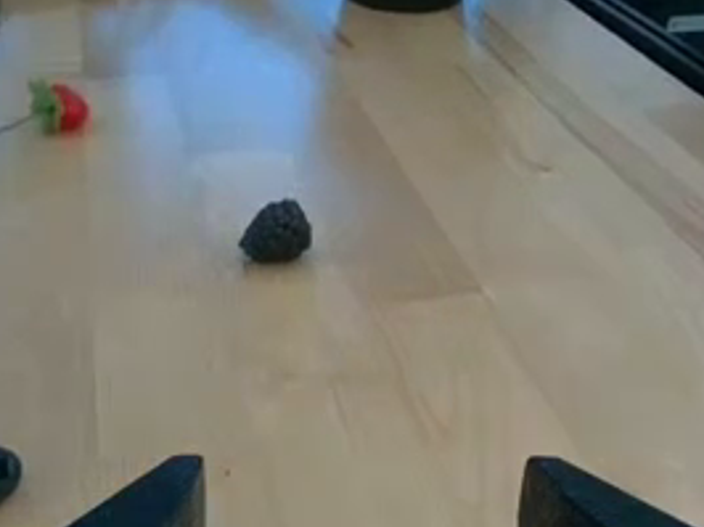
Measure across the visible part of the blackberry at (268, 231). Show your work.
Real size ≈ 2.6 cm
Opposite edges: (244, 231), (310, 231)
Apparent size = 310 − 244 = 66 px
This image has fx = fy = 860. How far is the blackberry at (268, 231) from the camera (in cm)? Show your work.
Distance = focal length × real size ÷ apparent size = 860 × 2.6 ÷ 66 = 33.9 cm
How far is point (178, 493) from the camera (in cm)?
9.1
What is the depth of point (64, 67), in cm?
49.0
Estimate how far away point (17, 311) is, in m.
0.31
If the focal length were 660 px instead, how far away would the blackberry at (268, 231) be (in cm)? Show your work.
Distance = focal length × real size ÷ apparent size = 660 × 2.6 ÷ 66 = 26.0 cm
